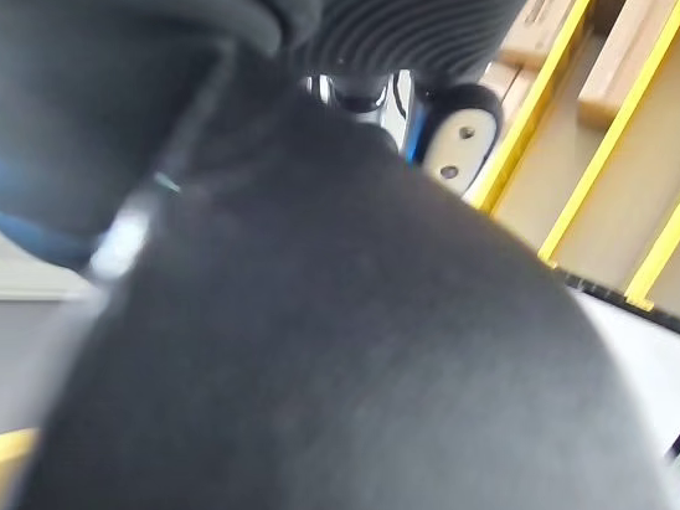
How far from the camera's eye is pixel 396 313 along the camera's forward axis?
47 mm

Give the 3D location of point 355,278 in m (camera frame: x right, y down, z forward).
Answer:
(0.002, 0.003, 0.048)

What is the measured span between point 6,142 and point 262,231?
0.033 meters

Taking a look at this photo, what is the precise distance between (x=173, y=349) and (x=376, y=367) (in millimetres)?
23

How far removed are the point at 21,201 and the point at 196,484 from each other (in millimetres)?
46

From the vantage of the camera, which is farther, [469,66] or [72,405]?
[469,66]

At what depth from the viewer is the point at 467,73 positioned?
0.252ft

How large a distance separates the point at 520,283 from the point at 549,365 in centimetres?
1.2

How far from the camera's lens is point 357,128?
0.062 meters

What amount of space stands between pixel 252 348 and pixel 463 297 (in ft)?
0.094

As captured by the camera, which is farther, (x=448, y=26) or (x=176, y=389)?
(x=448, y=26)

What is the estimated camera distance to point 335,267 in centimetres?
4.8

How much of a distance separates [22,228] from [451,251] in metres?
0.082

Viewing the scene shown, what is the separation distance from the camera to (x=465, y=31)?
6.5cm

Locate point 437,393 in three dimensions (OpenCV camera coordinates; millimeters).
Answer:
(12, 17, 44)

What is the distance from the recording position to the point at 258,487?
0.036 m

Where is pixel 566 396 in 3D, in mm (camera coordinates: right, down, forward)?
(29, 18, 49)

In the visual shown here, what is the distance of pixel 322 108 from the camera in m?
0.061

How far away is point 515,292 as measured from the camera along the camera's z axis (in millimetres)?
54

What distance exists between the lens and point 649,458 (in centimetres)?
5.0

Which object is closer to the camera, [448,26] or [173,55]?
[173,55]
